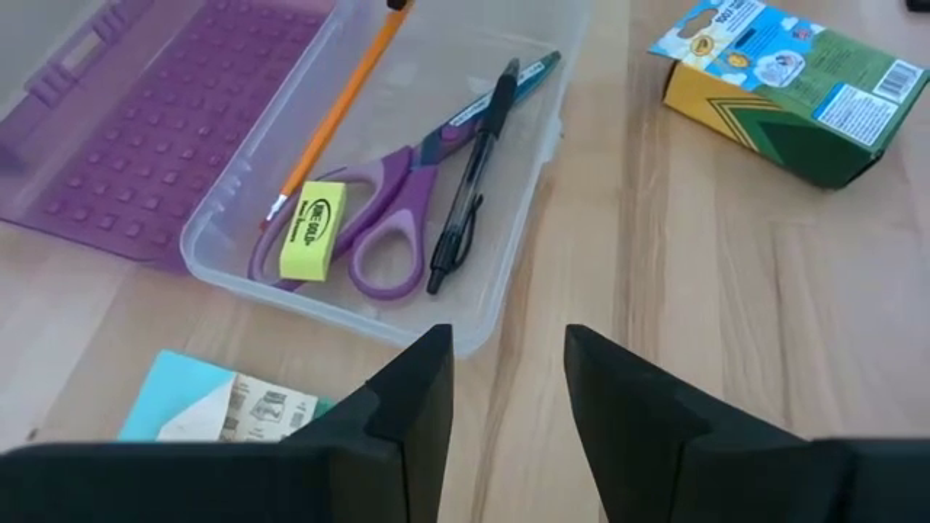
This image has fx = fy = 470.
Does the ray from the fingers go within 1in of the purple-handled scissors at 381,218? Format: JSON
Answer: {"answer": false}
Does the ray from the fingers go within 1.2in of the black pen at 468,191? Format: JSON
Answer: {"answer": true}
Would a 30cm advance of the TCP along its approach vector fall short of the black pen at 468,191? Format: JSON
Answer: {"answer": false}
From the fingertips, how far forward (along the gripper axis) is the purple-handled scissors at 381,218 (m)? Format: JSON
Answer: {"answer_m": 0.118}
